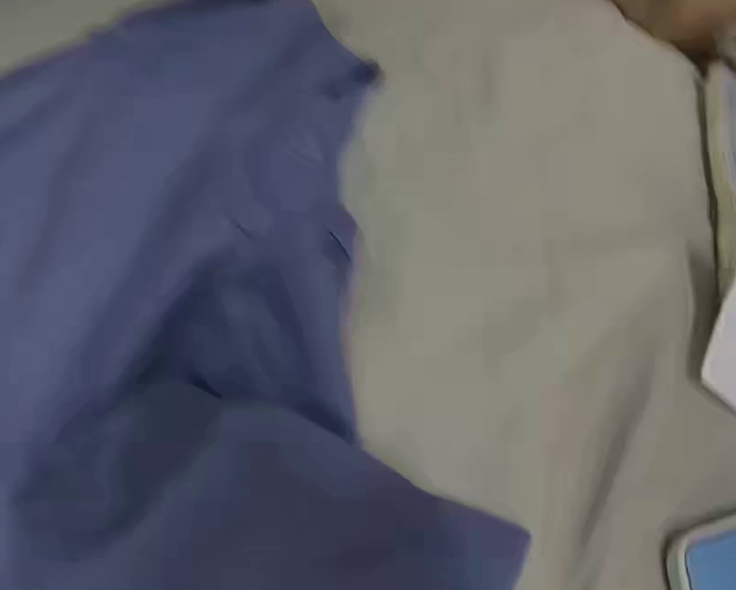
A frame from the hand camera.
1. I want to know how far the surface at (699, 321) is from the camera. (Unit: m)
0.230 m, roughly.
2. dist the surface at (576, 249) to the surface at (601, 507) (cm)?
Roughly 13.1 cm.
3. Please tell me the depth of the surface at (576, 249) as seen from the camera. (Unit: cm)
About 25.5 cm from the camera.
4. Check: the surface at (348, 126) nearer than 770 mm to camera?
yes
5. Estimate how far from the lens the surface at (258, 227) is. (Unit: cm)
Its depth is about 24.8 cm.
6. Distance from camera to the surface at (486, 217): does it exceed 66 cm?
no
